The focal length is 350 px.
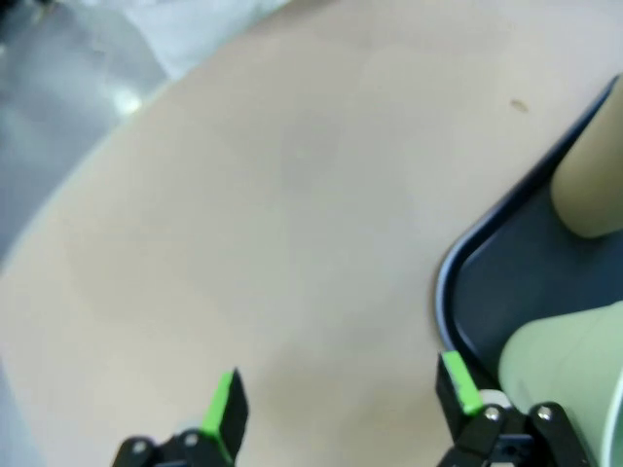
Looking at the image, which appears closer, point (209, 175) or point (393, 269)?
point (393, 269)

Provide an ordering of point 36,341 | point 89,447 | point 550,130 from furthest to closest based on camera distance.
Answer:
point 36,341 → point 89,447 → point 550,130

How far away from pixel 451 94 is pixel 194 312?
26.4 cm

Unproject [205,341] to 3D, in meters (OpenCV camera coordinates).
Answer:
(-0.082, 0.077, 0.254)

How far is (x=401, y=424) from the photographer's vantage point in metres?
0.218

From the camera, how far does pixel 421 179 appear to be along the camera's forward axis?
0.803ft

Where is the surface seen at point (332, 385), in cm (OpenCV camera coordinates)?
(1.3, 10.1, 23.2)

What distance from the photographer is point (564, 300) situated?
20.7 centimetres

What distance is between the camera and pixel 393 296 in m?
0.235

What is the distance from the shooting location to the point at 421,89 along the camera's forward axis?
0.258m

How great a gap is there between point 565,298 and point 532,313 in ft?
0.093

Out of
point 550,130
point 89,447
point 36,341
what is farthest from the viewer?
point 36,341

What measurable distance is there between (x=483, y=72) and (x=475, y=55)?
0.018 m

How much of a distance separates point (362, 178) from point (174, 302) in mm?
173

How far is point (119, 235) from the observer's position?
286 millimetres

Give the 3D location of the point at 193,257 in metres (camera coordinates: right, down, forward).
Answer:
(-0.094, 0.014, 0.268)

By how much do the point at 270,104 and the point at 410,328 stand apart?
206mm

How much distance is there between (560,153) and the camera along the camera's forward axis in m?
0.226

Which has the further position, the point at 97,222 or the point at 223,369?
the point at 97,222

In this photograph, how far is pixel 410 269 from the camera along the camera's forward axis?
23.6 centimetres

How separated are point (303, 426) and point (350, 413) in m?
0.036

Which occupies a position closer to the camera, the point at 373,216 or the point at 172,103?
the point at 373,216

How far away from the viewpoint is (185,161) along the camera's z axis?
28.5 cm
